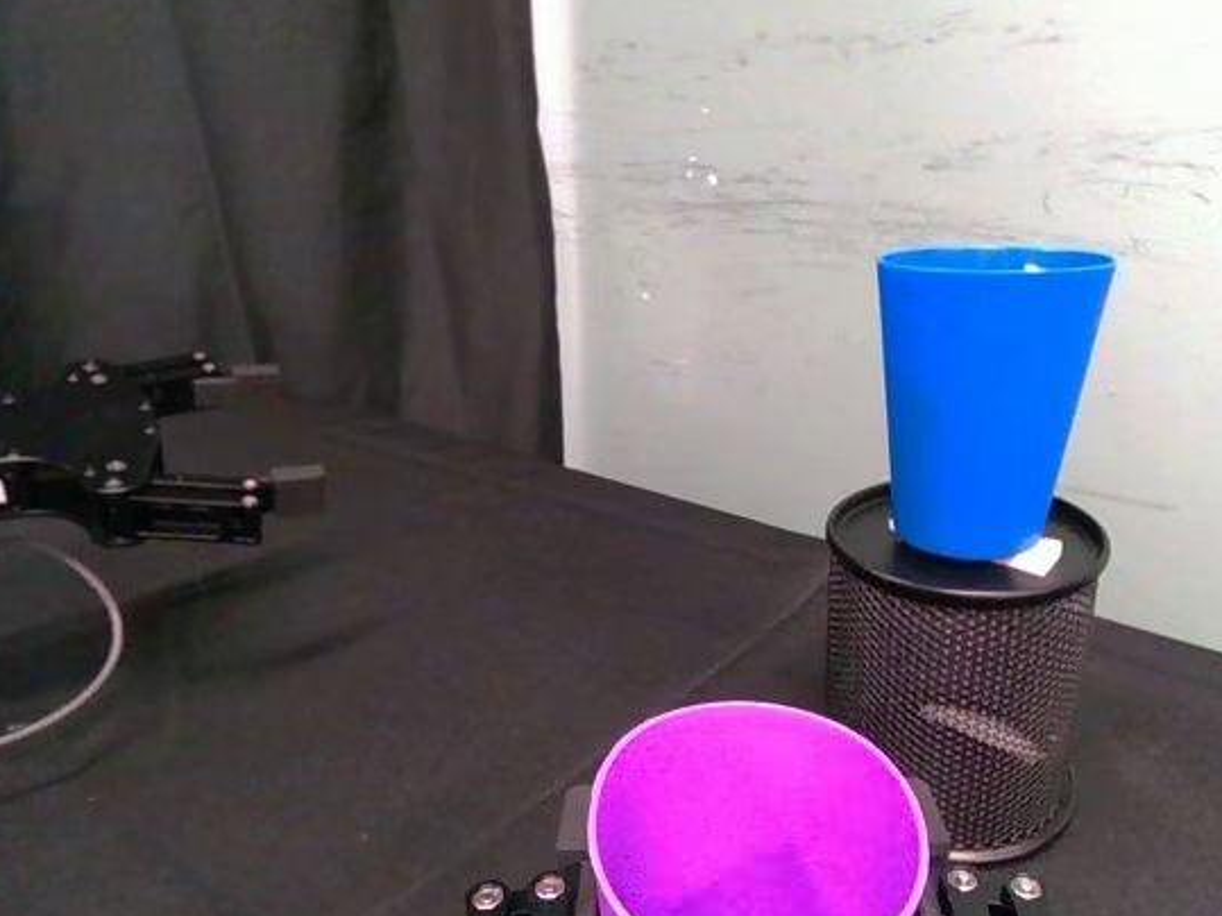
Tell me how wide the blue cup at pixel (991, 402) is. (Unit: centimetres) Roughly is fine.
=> 5
